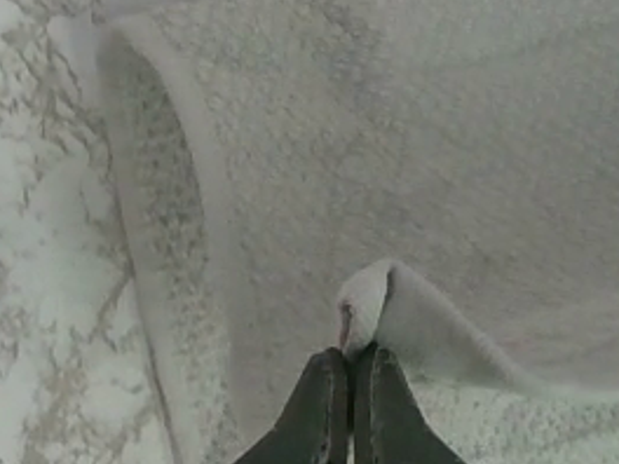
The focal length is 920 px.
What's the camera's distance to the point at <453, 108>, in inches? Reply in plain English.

The point at <453, 108> has a depth from the camera of 9.4 in.

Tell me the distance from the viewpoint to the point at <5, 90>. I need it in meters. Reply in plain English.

The distance between the lens and the point at <5, 90> is 0.228 m.

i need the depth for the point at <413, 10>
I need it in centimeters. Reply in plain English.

The point at <413, 10> is at a depth of 25.1 cm.

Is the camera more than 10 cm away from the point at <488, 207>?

Yep

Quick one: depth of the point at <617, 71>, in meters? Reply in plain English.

Relative to the camera, the point at <617, 71> sits at a depth of 0.239 m.

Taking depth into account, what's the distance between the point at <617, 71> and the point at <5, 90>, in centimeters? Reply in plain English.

Measured in 3D, the distance from the point at <617, 71> to the point at <5, 90> is 15.5 cm.

